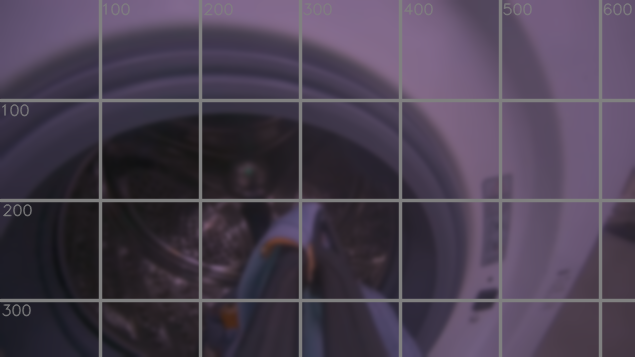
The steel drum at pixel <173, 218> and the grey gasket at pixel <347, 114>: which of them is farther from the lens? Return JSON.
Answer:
{"result": "steel drum"}
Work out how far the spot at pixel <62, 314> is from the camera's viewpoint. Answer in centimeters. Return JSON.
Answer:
{"result_cm": 17.3}
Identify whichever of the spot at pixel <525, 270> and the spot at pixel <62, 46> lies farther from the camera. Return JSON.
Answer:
{"result": "spot at pixel <525, 270>"}
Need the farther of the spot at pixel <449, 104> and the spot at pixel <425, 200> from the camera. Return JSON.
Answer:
{"result": "spot at pixel <425, 200>"}
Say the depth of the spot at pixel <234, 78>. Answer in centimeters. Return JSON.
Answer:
{"result_cm": 10.3}
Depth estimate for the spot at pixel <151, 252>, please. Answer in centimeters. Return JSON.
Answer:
{"result_cm": 49.0}
